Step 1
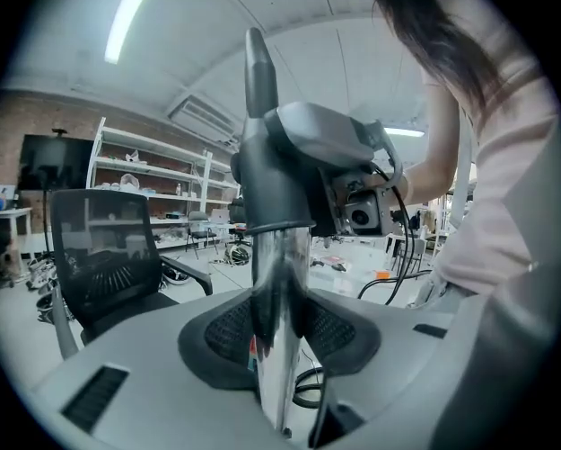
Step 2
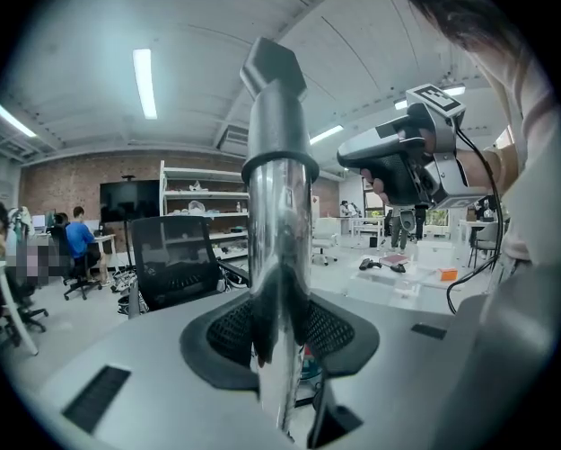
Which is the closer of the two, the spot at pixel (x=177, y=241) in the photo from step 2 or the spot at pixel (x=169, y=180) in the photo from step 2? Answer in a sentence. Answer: Checking the spot at pixel (x=177, y=241) in the photo from step 2 against the spot at pixel (x=169, y=180) in the photo from step 2, the one with less depth is the spot at pixel (x=177, y=241) in the photo from step 2.
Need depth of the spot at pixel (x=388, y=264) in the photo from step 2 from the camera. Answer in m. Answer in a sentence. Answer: Seen from the camera, the spot at pixel (x=388, y=264) in the photo from step 2 lies at a depth of 1.14 m.
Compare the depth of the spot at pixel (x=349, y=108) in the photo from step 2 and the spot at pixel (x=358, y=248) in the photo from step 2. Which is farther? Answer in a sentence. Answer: Ranking the spot at pixel (x=349, y=108) in the photo from step 2 and the spot at pixel (x=358, y=248) in the photo from step 2 by depth, the farther comes out as the spot at pixel (x=358, y=248) in the photo from step 2.
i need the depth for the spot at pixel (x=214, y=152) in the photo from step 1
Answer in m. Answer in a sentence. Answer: The spot at pixel (x=214, y=152) in the photo from step 1 sits 3.35 m from the camera.
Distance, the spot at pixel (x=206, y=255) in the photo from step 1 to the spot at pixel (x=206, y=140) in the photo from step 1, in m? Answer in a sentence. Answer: The estimated distance from the spot at pixel (x=206, y=140) in the photo from step 1 to the spot at pixel (x=206, y=255) in the photo from step 1 is 2.92 m.
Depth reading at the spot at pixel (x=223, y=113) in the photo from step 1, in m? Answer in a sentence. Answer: The camera is separated from the spot at pixel (x=223, y=113) in the photo from step 1 by 2.26 m.
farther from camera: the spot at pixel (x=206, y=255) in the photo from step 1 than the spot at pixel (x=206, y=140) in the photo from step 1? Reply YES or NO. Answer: NO
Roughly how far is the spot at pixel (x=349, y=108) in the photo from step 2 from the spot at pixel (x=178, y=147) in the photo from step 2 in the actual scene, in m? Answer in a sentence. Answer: The real-world distance between the spot at pixel (x=349, y=108) in the photo from step 2 and the spot at pixel (x=178, y=147) in the photo from step 2 is approximately 3.83 m.
